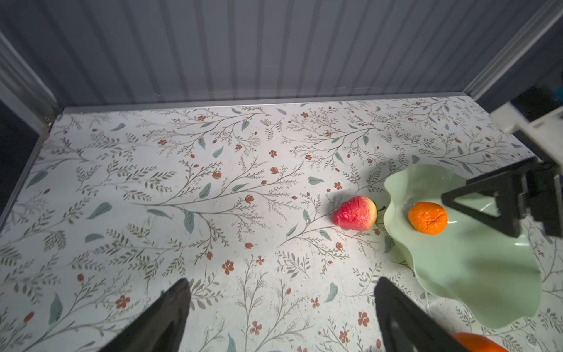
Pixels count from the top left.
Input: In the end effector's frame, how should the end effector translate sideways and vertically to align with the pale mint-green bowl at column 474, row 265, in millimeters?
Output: Aligning the claw with the pale mint-green bowl at column 474, row 265 in the gripper's own frame takes 316 mm right and 180 mm down.
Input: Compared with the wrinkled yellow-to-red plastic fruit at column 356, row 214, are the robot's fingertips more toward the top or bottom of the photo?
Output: The robot's fingertips are closer to the bottom edge than the wrinkled yellow-to-red plastic fruit at column 356, row 214.
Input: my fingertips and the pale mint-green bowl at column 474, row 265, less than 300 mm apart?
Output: no
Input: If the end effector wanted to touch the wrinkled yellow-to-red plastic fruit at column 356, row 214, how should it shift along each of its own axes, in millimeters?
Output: The TCP reaches the wrinkled yellow-to-red plastic fruit at column 356, row 214 after a tool-frame translation of 118 mm right, 98 mm down and 182 mm forward.
